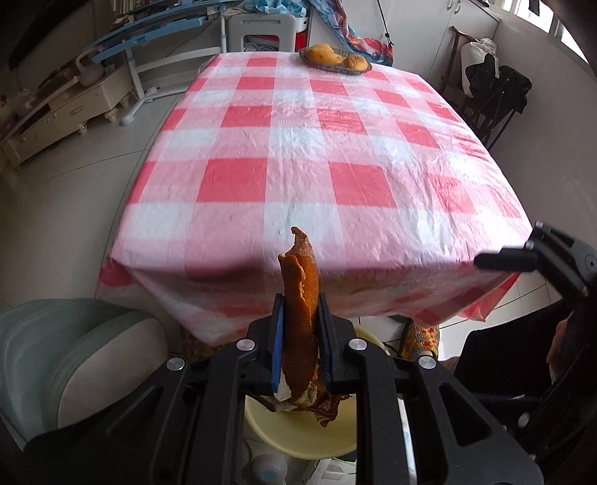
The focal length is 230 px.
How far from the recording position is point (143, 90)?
41.55 inches

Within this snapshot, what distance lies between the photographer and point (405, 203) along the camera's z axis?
19.1 cm

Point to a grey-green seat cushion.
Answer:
[75,358]

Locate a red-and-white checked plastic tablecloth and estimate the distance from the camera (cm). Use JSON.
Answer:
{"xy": [298, 157], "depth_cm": 20.7}

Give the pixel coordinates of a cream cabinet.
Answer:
(55, 112)

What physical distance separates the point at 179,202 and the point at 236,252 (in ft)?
0.229

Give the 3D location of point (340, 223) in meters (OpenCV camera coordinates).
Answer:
(0.032, -0.014, 0.173)

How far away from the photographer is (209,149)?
0.666 ft

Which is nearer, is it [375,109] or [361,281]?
[361,281]

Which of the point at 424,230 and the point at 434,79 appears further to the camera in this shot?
the point at 434,79

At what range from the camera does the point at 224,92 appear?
10.53 inches

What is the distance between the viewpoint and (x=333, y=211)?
0.178 meters

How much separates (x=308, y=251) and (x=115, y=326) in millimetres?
367

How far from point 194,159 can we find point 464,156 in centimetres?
34.6

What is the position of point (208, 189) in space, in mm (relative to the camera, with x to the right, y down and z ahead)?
(-74, -44, 178)

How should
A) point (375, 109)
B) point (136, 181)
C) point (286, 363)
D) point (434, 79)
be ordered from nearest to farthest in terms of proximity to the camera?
point (286, 363), point (136, 181), point (375, 109), point (434, 79)

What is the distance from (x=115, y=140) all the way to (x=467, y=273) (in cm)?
142.7

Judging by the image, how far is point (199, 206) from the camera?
0.169 meters

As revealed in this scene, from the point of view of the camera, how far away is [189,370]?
0.206 ft

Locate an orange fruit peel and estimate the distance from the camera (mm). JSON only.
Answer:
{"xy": [300, 299], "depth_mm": 105}

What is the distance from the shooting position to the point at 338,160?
210 mm

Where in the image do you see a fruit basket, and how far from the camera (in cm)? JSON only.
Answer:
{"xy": [336, 59], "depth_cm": 32.8}
